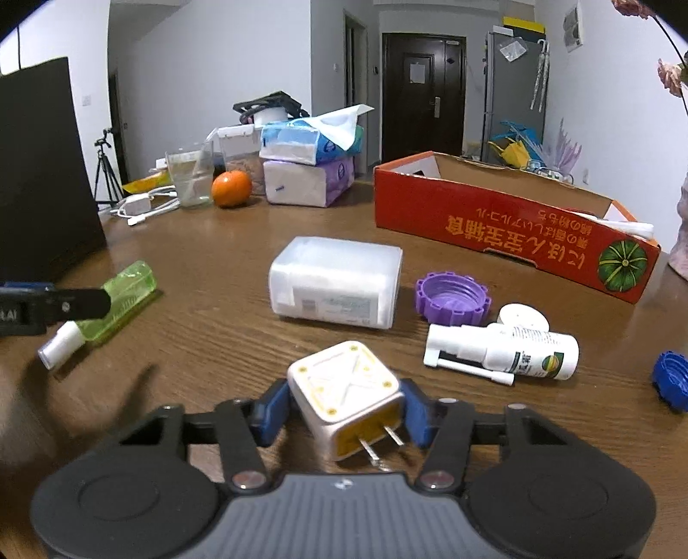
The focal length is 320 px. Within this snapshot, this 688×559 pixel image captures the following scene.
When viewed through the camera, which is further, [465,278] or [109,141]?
[109,141]

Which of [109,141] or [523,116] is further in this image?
[523,116]

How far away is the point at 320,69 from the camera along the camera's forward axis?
220.0cm

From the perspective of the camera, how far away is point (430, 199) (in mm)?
309

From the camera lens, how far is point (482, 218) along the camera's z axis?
28.9 cm

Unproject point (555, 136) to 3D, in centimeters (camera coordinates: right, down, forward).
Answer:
(157.8, -130.5, 174.9)

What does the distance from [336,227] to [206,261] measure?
153 millimetres

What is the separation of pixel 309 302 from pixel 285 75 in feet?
9.122

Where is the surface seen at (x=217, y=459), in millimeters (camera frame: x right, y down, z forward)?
(-60, 70, 131)

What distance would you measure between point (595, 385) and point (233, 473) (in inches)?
8.49

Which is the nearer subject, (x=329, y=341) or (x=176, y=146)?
(x=329, y=341)

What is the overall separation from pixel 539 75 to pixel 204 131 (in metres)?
3.167

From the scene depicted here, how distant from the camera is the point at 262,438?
0.093 metres

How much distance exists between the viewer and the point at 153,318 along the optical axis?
22.6 cm

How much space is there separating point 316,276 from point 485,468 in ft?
0.476

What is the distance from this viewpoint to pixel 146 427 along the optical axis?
0.237 ft

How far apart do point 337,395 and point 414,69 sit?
15.684ft

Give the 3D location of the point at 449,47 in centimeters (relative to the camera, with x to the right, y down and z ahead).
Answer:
(140.6, -353.4, 303.8)

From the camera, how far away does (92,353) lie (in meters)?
0.190

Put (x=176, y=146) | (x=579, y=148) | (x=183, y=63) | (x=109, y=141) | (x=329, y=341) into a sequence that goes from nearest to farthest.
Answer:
(x=329, y=341), (x=579, y=148), (x=109, y=141), (x=183, y=63), (x=176, y=146)

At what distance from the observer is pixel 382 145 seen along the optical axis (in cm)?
422.3

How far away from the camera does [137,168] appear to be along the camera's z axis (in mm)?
3124

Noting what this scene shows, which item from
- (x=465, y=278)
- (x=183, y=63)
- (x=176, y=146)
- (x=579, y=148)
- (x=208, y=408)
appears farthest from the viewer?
(x=176, y=146)
